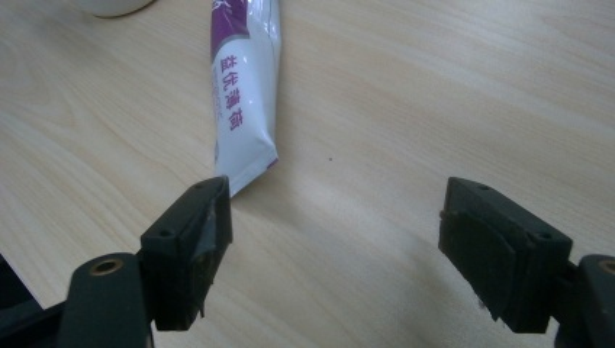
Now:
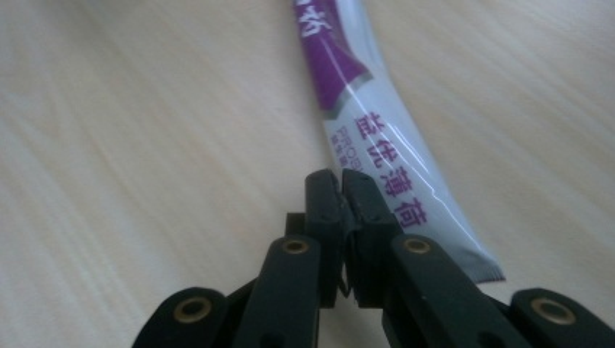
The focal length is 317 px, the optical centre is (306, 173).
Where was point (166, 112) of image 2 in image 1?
[159, 91]
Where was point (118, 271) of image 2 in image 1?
[135, 208]
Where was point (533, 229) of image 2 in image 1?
[463, 108]
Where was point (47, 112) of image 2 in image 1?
[63, 112]
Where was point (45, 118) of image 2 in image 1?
[63, 116]
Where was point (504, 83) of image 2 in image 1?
[420, 19]
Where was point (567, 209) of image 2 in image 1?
[487, 89]
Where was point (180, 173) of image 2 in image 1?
[177, 129]
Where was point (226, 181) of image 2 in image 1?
hidden
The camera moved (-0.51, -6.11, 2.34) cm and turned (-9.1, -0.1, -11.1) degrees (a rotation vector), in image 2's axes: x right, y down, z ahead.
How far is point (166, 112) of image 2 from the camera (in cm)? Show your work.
Match in image 1: (159, 91)
Lens distortion: small
With the camera's turn undone = (159, 91) rotated by (9.1, 0.1, 11.1) degrees = (175, 6)
Shift in y = 6 - 112 = -106 px
Pixels from centre = 6 - 173 = -167 px
Depth = (focal length · move down - pixels from centre · move ahead) / shift = (317 · (-6.11) - (-167) · 2.34) / (-106) = (-1936.87 - (-390.78)) / (-106) = -1546.09 / (-106) = 14.6 cm
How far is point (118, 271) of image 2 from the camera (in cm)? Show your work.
Match in image 1: (135, 208)
Lens distortion: small
With the camera's turn undone = (135, 208) rotated by (9.1, 0.1, 11.1) degrees = (136, 124)
Shift in y = 124 - 271 = -147 px
Pixels from centre = 124 - 173 = -49 px
Depth = (focal length · move down - pixels from centre · move ahead) / shift = (317 · (-6.11) - (-49) · 2.34) / (-147) = (-1936.87 - (-114.66)) / (-147) = -1822.21 / (-147) = 12.4 cm
